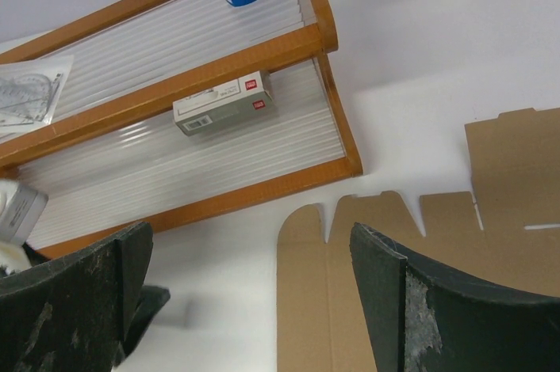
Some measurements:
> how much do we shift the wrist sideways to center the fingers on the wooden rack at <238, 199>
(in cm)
About 2.2 cm left, I think.
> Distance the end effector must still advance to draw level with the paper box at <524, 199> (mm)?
Approximately 108 mm.
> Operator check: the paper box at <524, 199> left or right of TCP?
Looks like right.
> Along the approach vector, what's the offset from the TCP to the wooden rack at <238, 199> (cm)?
Approx. 15.3 cm.
